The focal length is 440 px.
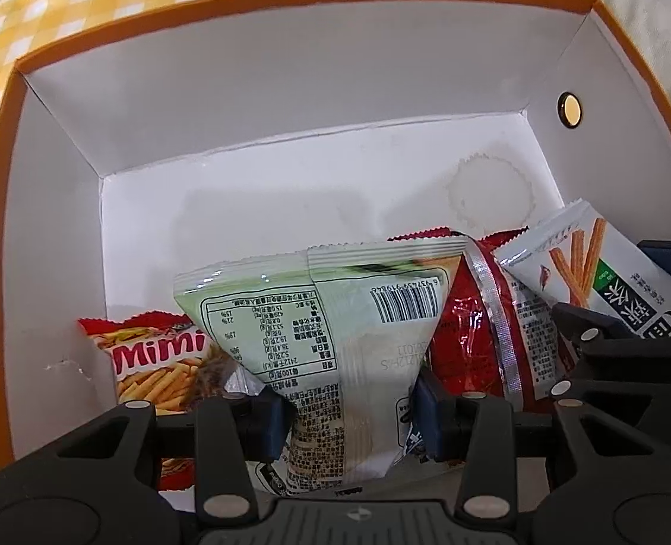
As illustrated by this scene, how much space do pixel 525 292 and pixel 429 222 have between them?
0.229 ft

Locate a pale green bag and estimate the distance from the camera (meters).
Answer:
(332,326), 0.126 meters

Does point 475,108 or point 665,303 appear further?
point 475,108

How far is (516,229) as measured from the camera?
9.87 inches

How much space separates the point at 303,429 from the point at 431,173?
0.183 metres

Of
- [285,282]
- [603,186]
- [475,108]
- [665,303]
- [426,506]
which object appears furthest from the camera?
[475,108]

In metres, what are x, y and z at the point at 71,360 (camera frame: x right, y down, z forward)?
(-0.118, 0.039, 0.169)

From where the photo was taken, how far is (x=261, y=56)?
18.8 centimetres

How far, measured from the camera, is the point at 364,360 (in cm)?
12.6

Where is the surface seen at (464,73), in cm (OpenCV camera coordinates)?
(7.2, -11.4, 22.7)

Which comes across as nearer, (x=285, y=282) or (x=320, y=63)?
(x=285, y=282)

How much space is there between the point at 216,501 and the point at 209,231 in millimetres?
194

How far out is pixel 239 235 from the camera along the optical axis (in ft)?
0.788

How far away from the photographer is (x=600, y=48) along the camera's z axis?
18.3 cm

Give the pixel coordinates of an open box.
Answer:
[296,72]

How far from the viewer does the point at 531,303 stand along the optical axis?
207 mm

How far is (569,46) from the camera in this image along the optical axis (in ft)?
0.670

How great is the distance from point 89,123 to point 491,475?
0.229m

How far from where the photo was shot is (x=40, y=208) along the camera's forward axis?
163mm
